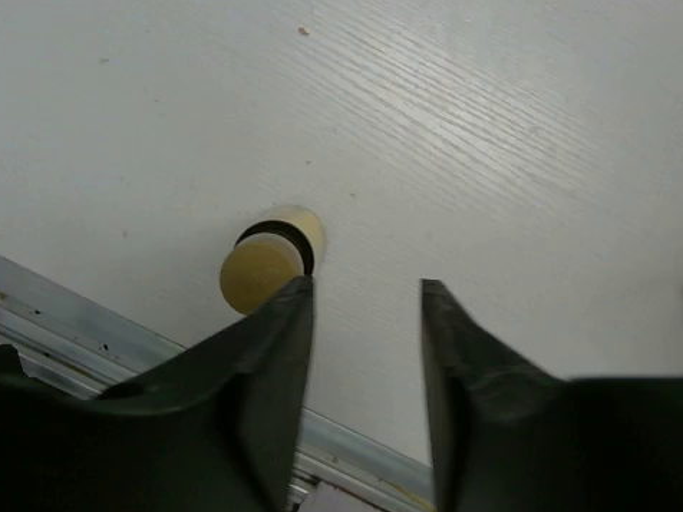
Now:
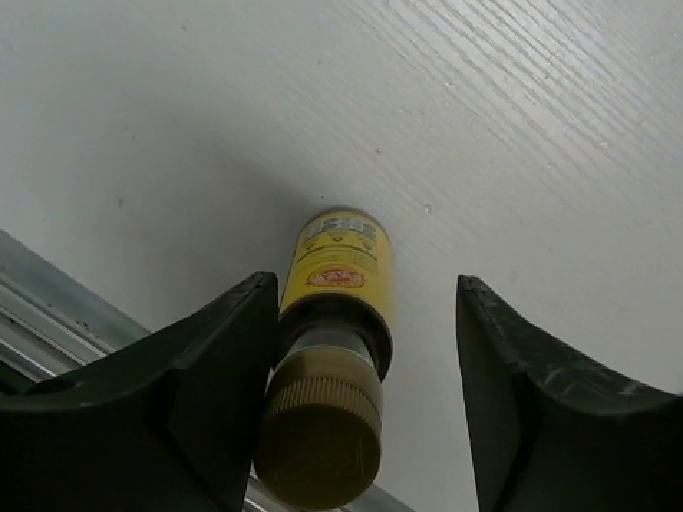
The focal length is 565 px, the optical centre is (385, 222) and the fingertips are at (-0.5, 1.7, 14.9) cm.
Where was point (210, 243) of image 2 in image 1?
[195, 257]
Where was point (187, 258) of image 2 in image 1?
[179, 272]
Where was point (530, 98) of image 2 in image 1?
[408, 104]
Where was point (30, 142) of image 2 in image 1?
[52, 202]
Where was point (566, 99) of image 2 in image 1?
[434, 100]
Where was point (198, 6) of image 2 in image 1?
[164, 84]
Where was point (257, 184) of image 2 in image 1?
[225, 203]
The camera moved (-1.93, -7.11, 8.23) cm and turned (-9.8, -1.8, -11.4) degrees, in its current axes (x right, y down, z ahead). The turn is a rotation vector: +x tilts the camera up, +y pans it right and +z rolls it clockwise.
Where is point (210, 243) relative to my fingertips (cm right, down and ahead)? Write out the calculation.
Same point in image 1: (195, 257)
Lens distortion: small
Corrected for the turn = (195, 257) rotated by (9.8, 1.8, 11.4) degrees = (219, 124)
Disparity in y = 124 - 243 = -119 px
Pixels from centre = 124 - 222 = -98 px
Depth = (focal length * move down - pixels from centre * move ahead) / disparity = (565 * (-7.11) - (-98) * 8.23) / (-119) = (-4017.15 - (-806.54)) / (-119) = -3210.61 / (-119) = 27.0 cm
Right of the camera = (x - centre x) * depth / focal length = (210 - 385) * 27.0 / 565 = -8.4 cm
Down from the camera = (y - centre y) * depth / focal length = (243 - 222) * 27.0 / 565 = 1.0 cm
From the fingertips = (right, down, depth) - fingertips = (-8.4, 1.0, 27.0) - (-0.5, 1.7, 14.9) = (-7.9, -0.7, 12.1) cm
Would the fingertips close on that exact spot? no
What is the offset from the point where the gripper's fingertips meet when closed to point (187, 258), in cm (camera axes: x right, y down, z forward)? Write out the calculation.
Same point in image 1: (179, 272)
Lens distortion: small
Corrected for the turn = (179, 272) rotated by (9.8, 1.8, 11.4) degrees = (202, 136)
Disparity in y = 136 - 258 = -122 px
Pixels from centre = 136 - 222 = -86 px
Depth = (focal length * move down - pixels from centre * move ahead) / disparity = (565 * (-7.11) - (-86) * 8.23) / (-122) = (-4017.15 - (-707.78)) / (-122) = -3309.37 / (-122) = 27.1 cm
Right of the camera = (x - centre x) * depth / focal length = (187 - 385) * 27.1 / 565 = -9.5 cm
Down from the camera = (y - centre y) * depth / focal length = (258 - 222) * 27.1 / 565 = 1.7 cm
From the fingertips = (right, down, depth) - fingertips = (-9.5, 1.7, 27.1) - (-0.5, 1.7, 14.9) = (-9.0, 0.0, 12.2) cm
Would the fingertips close on that exact spot? no
